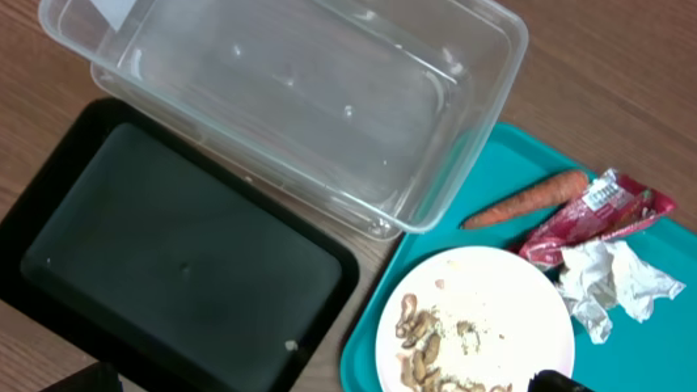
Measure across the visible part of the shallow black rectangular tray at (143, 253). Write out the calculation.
Actual size ~ 27.9 cm
Edge pixels: (33, 182), (309, 359)
Size in pixels = sqrt((309 - 33)**2 + (359 - 182)**2) = 328 px
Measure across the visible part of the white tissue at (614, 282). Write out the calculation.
Actual size ~ 8.1 cm
Edge pixels: (585, 243), (643, 321)
Size in pixels = sqrt((643 - 585)**2 + (321 - 243)**2) = 97 px
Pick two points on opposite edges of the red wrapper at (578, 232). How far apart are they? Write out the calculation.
Actual size ~ 12.1 cm
Edge pixels: (535, 262), (645, 186)
Size in pixels = sqrt((645 - 535)**2 + (262 - 186)**2) = 134 px
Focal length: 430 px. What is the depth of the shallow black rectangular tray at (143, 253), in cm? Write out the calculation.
Depth = focal length * actual size / size in pixels = 430 * 27.9 / 328 = 36.6 cm
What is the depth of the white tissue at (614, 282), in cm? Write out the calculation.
Depth = focal length * actual size / size in pixels = 430 * 8.1 / 97 = 35.9 cm
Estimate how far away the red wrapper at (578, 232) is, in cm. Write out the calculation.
Depth = focal length * actual size / size in pixels = 430 * 12.1 / 134 = 38.8 cm
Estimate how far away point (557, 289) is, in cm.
39.3
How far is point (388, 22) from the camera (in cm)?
40.0
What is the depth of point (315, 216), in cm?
39.9
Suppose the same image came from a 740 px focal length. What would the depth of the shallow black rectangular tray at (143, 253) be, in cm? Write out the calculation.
Depth = focal length * actual size / size in pixels = 740 * 27.9 / 328 = 62.9 cm
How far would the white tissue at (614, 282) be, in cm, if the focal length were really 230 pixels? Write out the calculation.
Depth = focal length * actual size / size in pixels = 230 * 8.1 / 97 = 19.2 cm
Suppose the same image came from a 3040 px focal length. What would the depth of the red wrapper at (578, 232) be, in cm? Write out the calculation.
Depth = focal length * actual size / size in pixels = 3040 * 12.1 / 134 = 274.5 cm
